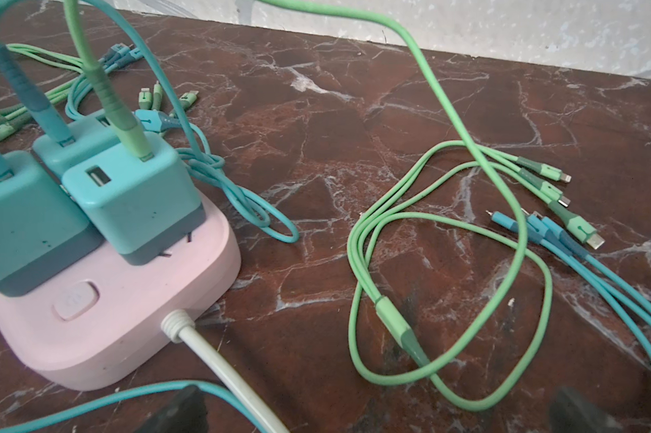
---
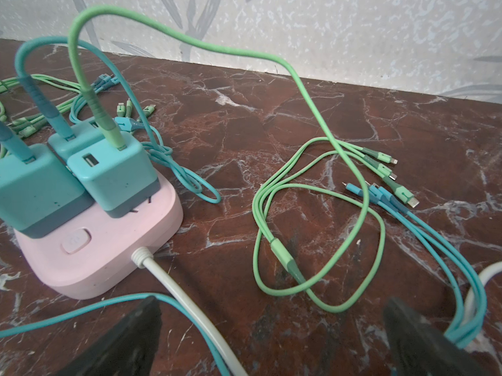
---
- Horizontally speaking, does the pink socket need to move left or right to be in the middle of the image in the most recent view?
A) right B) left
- A
